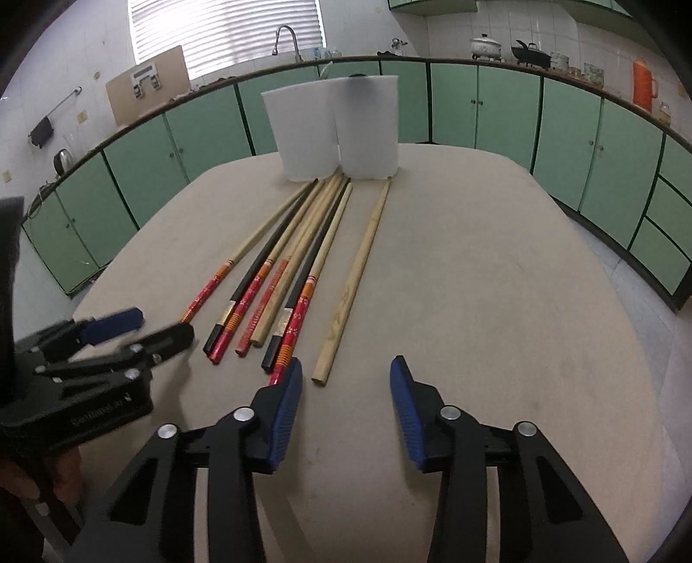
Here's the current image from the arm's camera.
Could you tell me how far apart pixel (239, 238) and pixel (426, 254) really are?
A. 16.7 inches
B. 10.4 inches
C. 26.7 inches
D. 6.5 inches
D
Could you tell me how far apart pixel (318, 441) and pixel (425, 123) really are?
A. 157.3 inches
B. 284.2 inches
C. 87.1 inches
C
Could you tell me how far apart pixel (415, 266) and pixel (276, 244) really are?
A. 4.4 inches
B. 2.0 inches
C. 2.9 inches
A
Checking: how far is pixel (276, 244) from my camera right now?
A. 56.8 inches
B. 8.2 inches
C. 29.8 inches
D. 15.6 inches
B
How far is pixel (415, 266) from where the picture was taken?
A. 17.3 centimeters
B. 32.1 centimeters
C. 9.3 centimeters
A
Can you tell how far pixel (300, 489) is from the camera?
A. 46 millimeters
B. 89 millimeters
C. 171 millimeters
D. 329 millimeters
B
